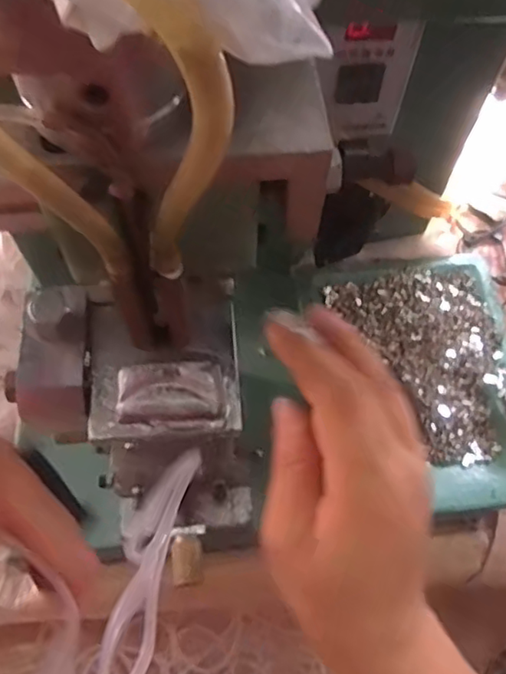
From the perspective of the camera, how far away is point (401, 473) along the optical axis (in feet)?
0.846

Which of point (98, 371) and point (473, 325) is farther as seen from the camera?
point (473, 325)

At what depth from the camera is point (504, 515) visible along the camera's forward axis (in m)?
0.477

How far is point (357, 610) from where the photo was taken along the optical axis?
259 millimetres

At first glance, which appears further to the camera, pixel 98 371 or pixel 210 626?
pixel 210 626

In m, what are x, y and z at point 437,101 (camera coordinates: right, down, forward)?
(0.109, -0.140, 0.352)

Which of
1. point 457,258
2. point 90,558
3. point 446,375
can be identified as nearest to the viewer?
point 90,558

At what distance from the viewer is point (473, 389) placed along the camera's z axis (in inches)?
17.65

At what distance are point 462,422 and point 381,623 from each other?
0.210m

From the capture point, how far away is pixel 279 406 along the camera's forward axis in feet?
0.934

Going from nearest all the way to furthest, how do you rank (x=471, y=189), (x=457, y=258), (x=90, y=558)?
(x=90, y=558) → (x=457, y=258) → (x=471, y=189)

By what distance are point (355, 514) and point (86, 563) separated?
4.27 inches

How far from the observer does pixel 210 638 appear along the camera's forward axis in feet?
1.754

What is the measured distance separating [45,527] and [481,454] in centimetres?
33.3

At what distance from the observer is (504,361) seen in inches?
17.96

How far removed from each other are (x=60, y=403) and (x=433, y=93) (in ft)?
0.893

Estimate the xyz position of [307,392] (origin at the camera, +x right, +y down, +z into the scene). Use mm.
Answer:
(24, 24, 260)

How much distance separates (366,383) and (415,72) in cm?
18.0

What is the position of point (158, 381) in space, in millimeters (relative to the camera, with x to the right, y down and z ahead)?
(-47, 22, 305)

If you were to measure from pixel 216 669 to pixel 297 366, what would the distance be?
0.385m

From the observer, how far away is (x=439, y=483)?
0.418 meters

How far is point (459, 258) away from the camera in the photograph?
1.655ft

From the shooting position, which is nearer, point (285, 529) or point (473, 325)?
point (285, 529)
